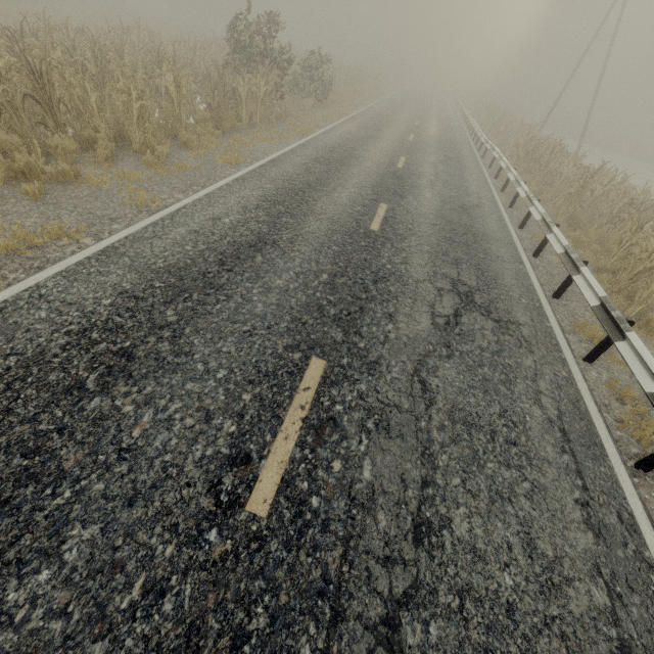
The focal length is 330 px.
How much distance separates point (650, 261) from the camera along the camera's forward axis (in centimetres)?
716

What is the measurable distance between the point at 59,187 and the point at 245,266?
4.26 m

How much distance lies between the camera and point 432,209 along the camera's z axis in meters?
8.77

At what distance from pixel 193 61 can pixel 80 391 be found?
60.9ft

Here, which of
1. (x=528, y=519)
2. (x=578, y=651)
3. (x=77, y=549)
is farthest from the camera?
(x=528, y=519)

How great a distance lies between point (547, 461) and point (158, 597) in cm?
373

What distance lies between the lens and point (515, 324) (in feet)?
17.9

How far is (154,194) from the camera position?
636 centimetres

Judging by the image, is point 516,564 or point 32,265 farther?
point 32,265

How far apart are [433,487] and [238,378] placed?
2147 millimetres

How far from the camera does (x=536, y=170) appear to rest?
14.4m

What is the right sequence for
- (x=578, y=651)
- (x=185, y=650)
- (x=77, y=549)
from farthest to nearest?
(x=578, y=651)
(x=77, y=549)
(x=185, y=650)

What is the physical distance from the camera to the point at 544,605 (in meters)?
2.50

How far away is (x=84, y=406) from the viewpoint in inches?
113

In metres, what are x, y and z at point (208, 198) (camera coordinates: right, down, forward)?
(-2.40, -2.61, 6.66)

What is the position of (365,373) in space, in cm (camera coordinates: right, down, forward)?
(45, 54, 382)

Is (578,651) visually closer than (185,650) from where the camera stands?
No

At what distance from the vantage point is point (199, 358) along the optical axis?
3500 millimetres

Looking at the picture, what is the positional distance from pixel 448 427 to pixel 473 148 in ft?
66.4

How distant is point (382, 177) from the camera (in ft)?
33.0

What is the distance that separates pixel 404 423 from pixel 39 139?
9.30 m

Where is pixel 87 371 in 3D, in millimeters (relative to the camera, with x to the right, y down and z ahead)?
(-2301, 427, 3141)

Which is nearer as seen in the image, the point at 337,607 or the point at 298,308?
the point at 337,607
